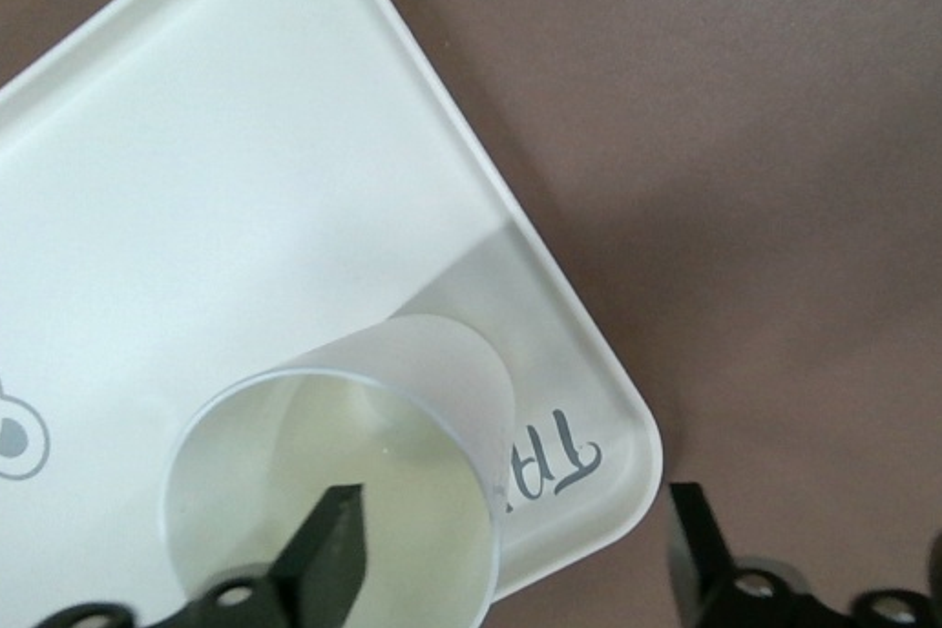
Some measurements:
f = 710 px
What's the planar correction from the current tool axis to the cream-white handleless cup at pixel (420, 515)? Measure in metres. 0.031 metres left, 0.026 metres down
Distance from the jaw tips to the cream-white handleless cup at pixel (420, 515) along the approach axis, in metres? 0.048 metres
